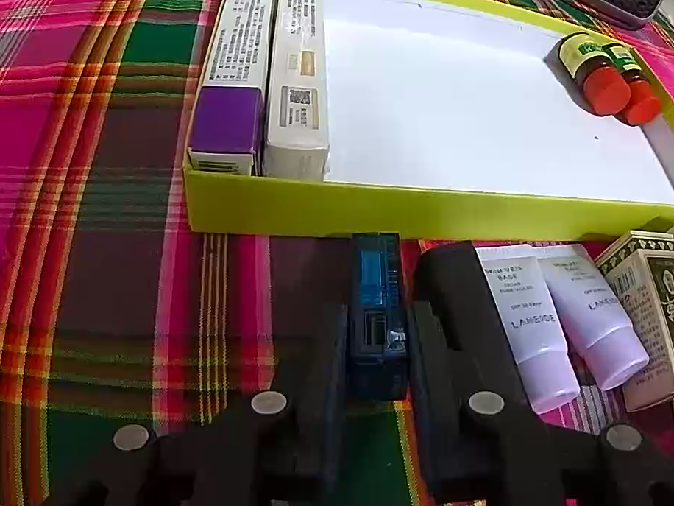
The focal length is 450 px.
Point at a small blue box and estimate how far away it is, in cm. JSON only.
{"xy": [379, 314], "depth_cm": 11.8}
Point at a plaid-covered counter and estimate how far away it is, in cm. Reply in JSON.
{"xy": [37, 196], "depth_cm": 14.3}
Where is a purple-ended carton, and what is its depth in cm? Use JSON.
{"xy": [235, 78], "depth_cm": 15.1}
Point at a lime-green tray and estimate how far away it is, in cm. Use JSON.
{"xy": [419, 207], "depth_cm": 15.5}
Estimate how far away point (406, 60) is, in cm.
24.2
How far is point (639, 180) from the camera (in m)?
0.238
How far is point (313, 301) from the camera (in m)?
0.151
